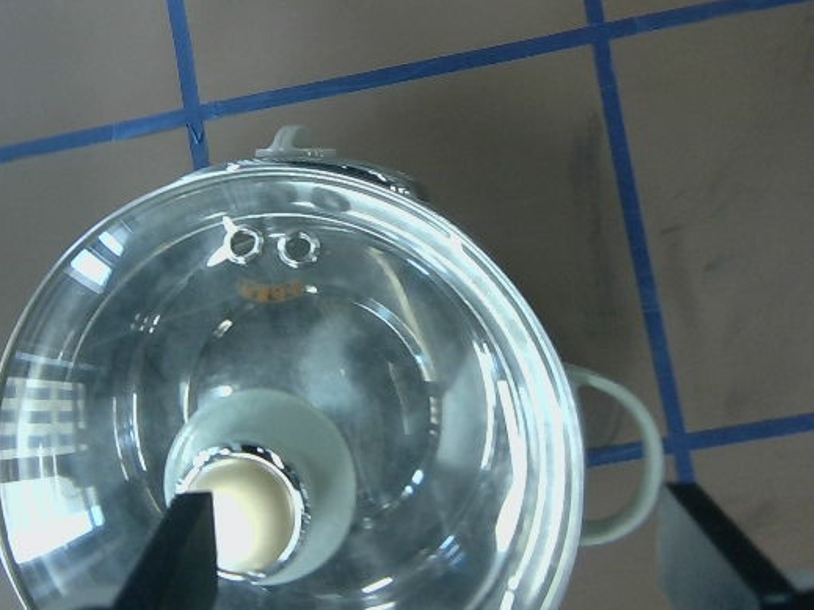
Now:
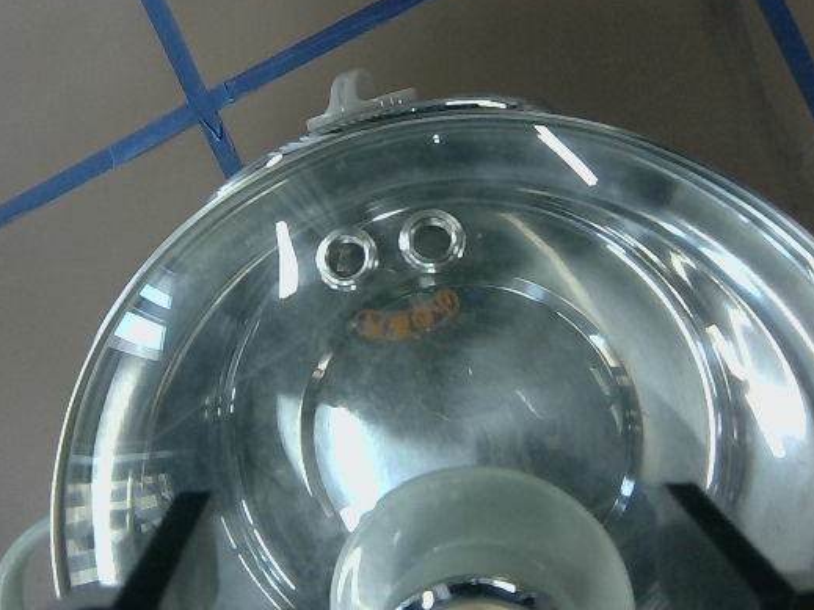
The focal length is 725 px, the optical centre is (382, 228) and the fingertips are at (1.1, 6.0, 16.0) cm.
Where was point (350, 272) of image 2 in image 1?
[243, 252]
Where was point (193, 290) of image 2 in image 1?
[142, 240]
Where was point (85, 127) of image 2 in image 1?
[99, 105]
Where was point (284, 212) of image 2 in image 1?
[216, 205]
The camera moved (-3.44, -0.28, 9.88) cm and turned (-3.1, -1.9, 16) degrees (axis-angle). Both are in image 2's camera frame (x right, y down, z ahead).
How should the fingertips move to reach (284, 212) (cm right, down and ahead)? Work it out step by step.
Match in image 1: (216, 205)
Lens distortion: small
Corrected for the turn = (216, 205) rotated by (3.1, 1.9, -16) degrees = (235, 210)
Parallax in x = 235 - 284 = -49 px
Pixels from centre = 235 - 382 = -147 px
Depth = (focal length * move right - pixels from centre * move ahead) / parallax = (725 * (-3.44) - (-147) * 9.88) / (-49) = (-2494 - (-1452.36)) / (-49) = -1041.64 / (-49) = 21.3 cm
Right of the camera = (x - centre x) * depth / focal length = (284 - 382) * 21.3 / 725 = -2.9 cm
Down from the camera = (y - centre y) * depth / focal length = (212 - 228) * 21.3 / 725 = -0.5 cm
From the fingertips = (right, down, depth) - fingertips = (-2.9, -0.5, 21.3) - (1.1, 6.0, 16.0) = (-4.0, -6.5, 5.3) cm
Would closing now pinch that exact spot? no
